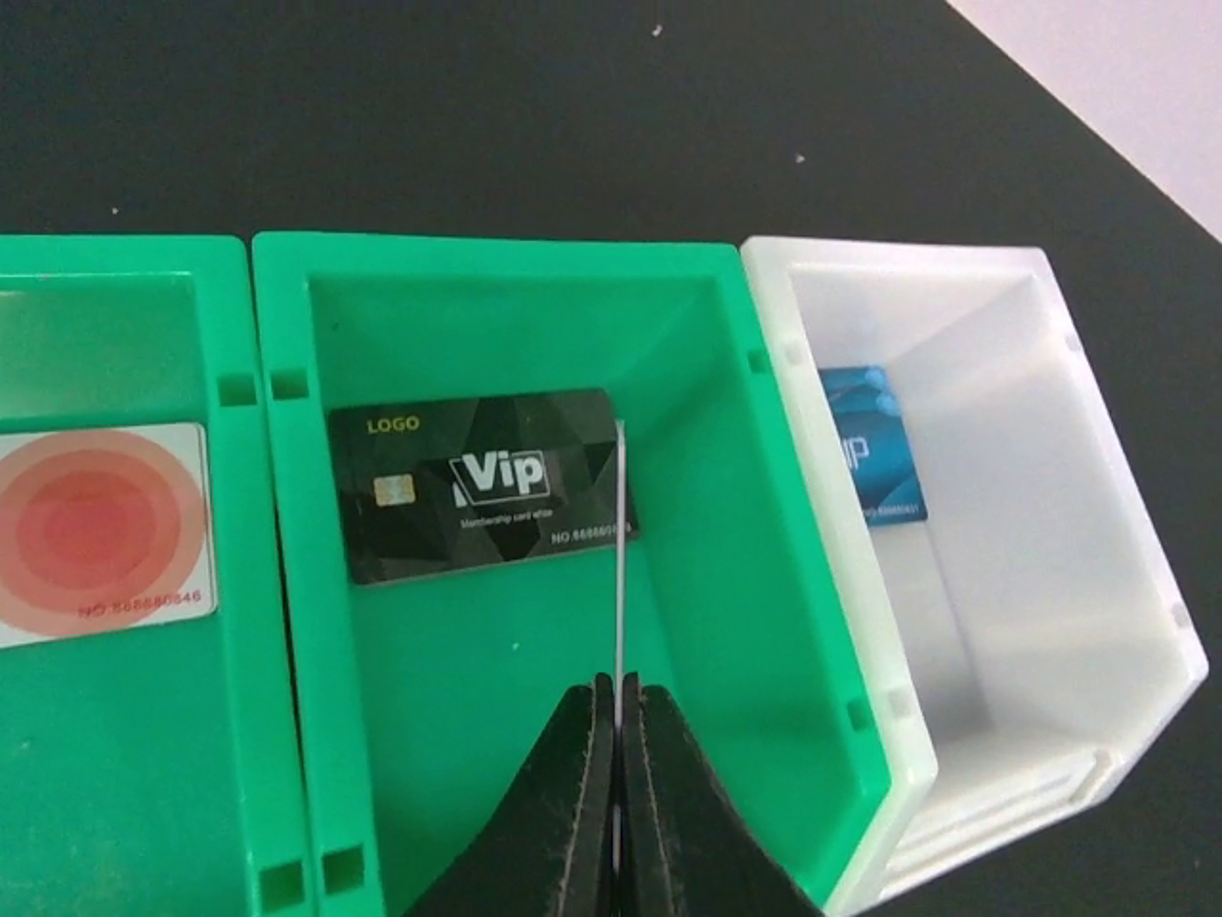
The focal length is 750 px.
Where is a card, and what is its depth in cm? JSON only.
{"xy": [464, 482], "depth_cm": 22.9}
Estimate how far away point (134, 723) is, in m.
0.182
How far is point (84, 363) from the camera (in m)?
0.168
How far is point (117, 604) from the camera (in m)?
0.185
